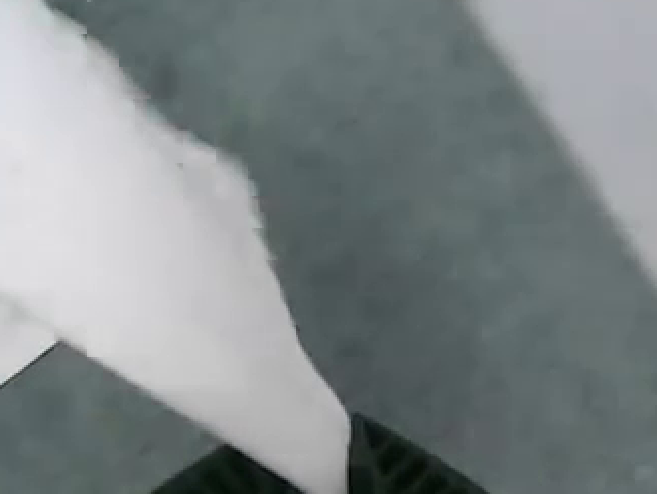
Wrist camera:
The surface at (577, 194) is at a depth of 14.2 inches.
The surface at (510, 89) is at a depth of 13.4 inches.
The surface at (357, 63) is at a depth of 11.8 inches.
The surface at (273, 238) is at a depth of 11.0 inches.
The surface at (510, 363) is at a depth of 13.2 inches.
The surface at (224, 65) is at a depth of 10.7 inches.
